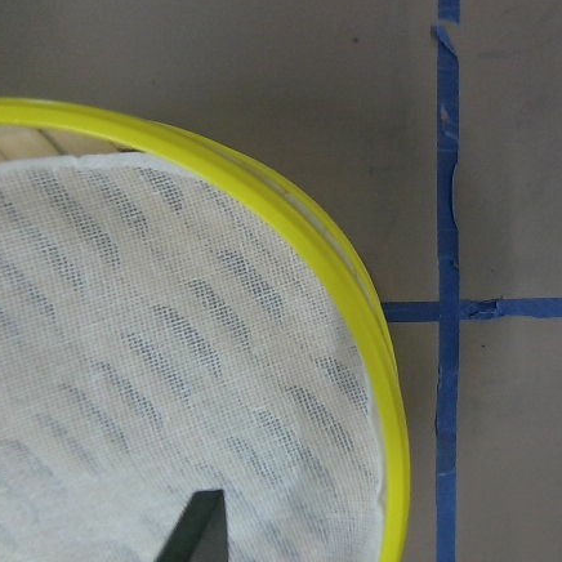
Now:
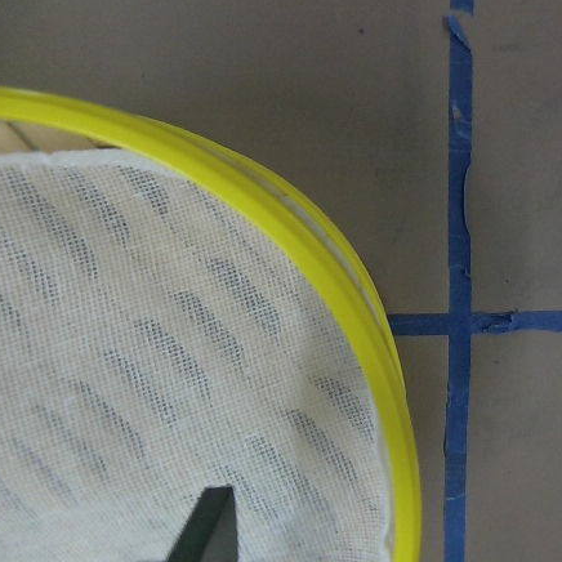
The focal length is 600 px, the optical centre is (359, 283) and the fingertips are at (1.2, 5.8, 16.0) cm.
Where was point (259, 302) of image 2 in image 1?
[265, 289]
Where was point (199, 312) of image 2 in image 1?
[211, 298]
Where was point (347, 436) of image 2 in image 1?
[344, 408]
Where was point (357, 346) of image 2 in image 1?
[353, 327]
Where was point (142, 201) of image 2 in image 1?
[159, 199]
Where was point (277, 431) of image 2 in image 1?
[282, 404]
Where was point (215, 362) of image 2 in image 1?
[226, 343]
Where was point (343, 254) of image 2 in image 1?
[340, 245]
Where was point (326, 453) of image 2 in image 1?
[326, 423]
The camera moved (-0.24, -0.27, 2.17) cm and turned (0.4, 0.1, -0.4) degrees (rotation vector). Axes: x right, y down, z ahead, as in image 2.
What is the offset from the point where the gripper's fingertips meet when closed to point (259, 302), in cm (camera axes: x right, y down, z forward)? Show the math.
Match in image 1: (265, 289)
Lens distortion: small
Without the rotation = (265, 289) rotated by (-0.4, -0.1, 0.4) degrees = (264, 293)
Shift in y = 293 − 302 = -9 px, too small to triangulate
Depth ≈ 17.7 cm
Right of the camera = (x − centre x) × depth ÷ focal length = (259 − 359) × 17.7 ÷ 600 = -3.0 cm
Down from the camera = (y − centre y) × depth ÷ focal length = (302 − 283) × 17.7 ÷ 600 = 0.6 cm
From the fingertips = (right, down, depth) − fingertips = (-3.0, 0.6, 17.7) − (1.2, 5.8, 16.0) = (-4.2, -5.2, 1.7) cm
Would closing now pinch that exact spot? no
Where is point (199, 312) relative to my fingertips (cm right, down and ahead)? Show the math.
Match in image 1: (211, 298)
Lens distortion: small, but the parallax is too slight for a reliable depth
Depth ≈ 18.0 cm
Right of the camera = (x − centre x) × depth ÷ focal length = (199 − 359) × 18.0 ÷ 600 = -4.8 cm
Down from the camera = (y − centre y) × depth ÷ focal length = (312 − 283) × 18.0 ÷ 600 = 0.9 cm
From the fingertips = (right, down, depth) − fingertips = (-4.8, 0.9, 18.0) − (1.2, 5.8, 16.0) = (-6.0, -4.9, 2.0) cm
Would closing now pinch that exact spot? no
